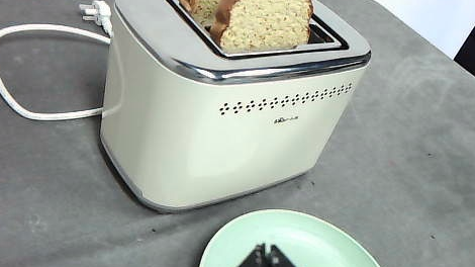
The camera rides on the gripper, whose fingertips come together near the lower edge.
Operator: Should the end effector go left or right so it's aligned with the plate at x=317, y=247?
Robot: Right, that's it.
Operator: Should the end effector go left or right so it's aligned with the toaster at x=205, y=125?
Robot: Left, that's it.
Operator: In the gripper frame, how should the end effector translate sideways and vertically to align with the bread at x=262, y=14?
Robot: Shift 0.4 cm left and 5.6 cm up.
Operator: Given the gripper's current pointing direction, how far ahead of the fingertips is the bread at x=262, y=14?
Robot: Approx. 30.8 cm.
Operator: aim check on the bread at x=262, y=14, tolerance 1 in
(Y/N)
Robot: N
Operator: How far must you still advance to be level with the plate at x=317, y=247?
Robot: 30.7 cm forward.
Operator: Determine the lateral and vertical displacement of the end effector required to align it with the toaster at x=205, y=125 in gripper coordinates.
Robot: It's 5.1 cm left and 3.0 cm down.
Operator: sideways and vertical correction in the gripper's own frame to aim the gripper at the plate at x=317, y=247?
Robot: You'd move 5.4 cm right and 17.6 cm down.
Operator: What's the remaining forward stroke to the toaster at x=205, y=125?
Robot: About 25.8 cm, forward only.
